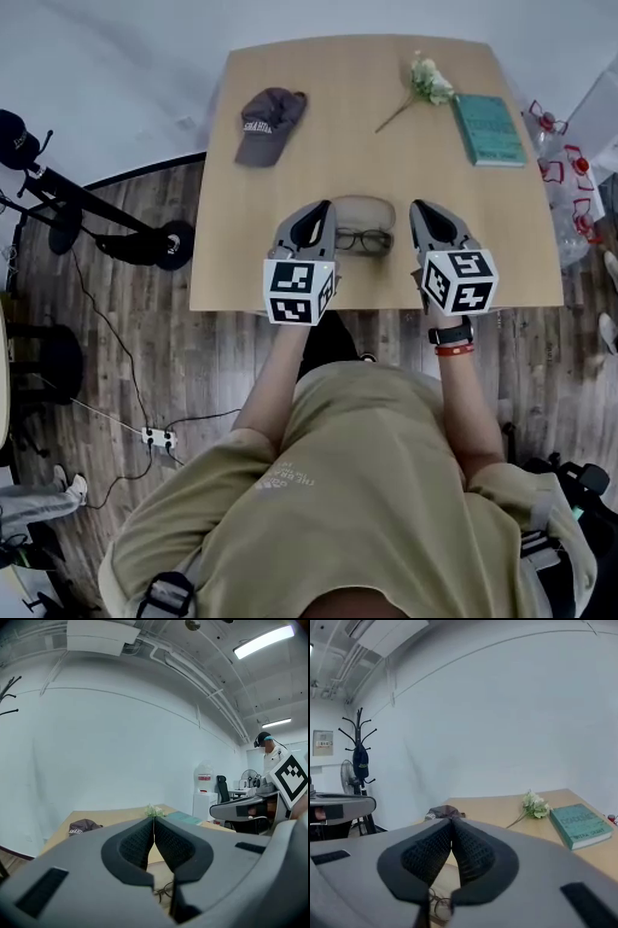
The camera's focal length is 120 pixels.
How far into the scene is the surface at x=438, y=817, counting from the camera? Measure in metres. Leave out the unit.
0.626

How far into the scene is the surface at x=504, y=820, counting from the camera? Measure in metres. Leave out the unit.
0.618

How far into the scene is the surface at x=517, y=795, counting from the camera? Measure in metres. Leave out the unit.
0.963

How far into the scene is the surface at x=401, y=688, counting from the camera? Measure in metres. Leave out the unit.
1.346

